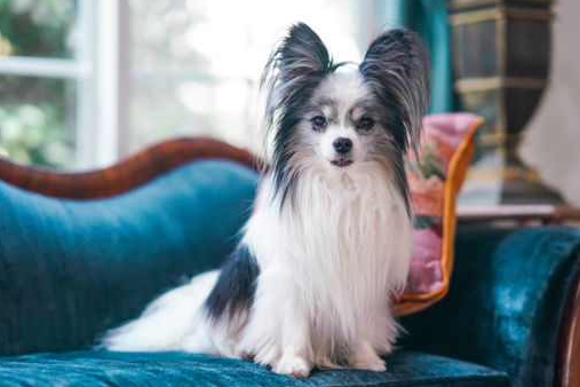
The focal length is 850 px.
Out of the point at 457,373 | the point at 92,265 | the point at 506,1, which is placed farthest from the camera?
the point at 506,1

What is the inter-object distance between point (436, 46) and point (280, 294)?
1.72 m

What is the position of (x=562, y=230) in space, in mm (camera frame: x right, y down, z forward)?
(665, 91, 2062)

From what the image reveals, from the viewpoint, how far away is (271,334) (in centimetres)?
184

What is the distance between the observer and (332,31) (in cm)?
339

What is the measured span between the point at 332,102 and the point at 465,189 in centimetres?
121

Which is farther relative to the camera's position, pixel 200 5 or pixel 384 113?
pixel 200 5

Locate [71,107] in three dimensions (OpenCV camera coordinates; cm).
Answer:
(-77, -30, 297)

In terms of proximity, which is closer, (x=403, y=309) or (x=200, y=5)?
(x=403, y=309)

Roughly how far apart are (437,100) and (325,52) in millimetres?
1471

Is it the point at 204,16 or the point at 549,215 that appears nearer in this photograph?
the point at 549,215

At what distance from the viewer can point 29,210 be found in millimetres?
2192

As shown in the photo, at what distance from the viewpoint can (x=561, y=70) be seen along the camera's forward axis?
3557 millimetres

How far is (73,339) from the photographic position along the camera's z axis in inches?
84.5

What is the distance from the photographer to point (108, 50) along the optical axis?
9.56 feet

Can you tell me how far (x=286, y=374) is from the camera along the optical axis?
172cm

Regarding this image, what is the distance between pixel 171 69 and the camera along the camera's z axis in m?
3.12

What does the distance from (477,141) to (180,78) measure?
1.15 m

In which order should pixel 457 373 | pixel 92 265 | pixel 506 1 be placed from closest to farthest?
pixel 457 373 → pixel 92 265 → pixel 506 1

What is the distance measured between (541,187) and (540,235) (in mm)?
759

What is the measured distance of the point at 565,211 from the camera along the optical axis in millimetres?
2467

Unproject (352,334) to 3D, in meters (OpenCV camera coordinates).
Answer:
(0.14, 0.31, 1.87)

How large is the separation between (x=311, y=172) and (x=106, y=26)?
136 centimetres
